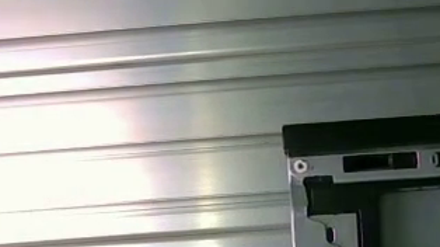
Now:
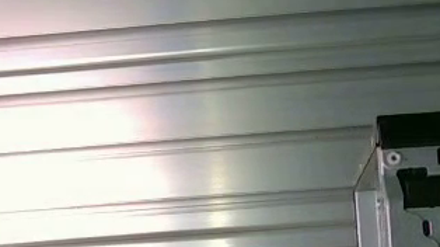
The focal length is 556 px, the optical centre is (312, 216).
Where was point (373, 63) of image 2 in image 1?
[321, 69]
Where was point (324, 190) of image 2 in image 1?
[272, 194]
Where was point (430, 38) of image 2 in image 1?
[378, 44]
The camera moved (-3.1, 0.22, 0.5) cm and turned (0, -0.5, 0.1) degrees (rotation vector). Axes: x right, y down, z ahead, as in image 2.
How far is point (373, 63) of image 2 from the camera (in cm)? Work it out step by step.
Match in image 1: (321, 69)
Lens distortion: small
Without the rotation = (321, 69) rotated by (0, 0.5, -0.1) degrees = (326, 69)
Shift in x = 326 - 373 = -47 px
Pixels from centre = 326 - 312 = 14 px
Depth = (focal length * move right - pixels from centre * move ahead) / shift = (556 * (-3.1) - 14 * 0.5) / (-47) = (-1723.6 - 7) / (-47) = -1730.6 / (-47) = 36.8 cm
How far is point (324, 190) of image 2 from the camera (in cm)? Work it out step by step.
Match in image 1: (272, 194)
Lens distortion: small
Without the rotation = (272, 194) rotated by (0, 0.5, -0.1) degrees = (277, 194)
Shift in x = 277 - 324 = -47 px
Pixels from centre = 277 - 312 = -35 px
Depth = (focal length * move right - pixels from centre * move ahead) / shift = (556 * (-3.1) - (-35) * 0.5) / (-47) = (-1723.6 - (-17.5)) / (-47) = -1706.1 / (-47) = 36.3 cm
